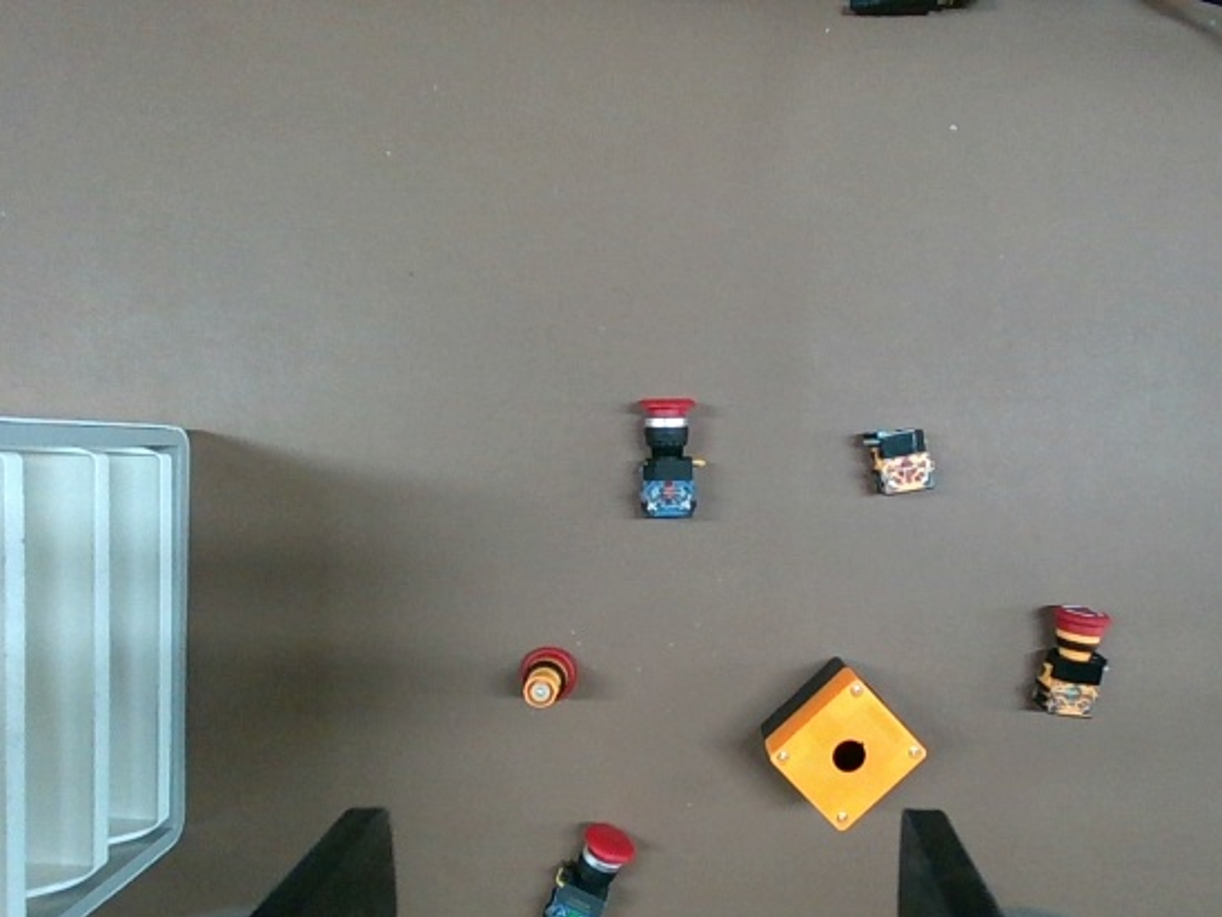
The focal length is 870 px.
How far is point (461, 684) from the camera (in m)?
0.598
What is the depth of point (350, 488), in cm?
57.8
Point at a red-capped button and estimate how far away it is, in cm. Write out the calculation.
Position in the image: (611, 846)
Edges: (585, 833), (633, 856)
Size in pixels = √((633 - 585)² + (856 - 833)²) = 53 px
True size ≈ 3.7 cm
Depth = focal length × true size / size in pixels = 870 × 3.7 / 53 = 60.7 cm
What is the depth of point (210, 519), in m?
0.574
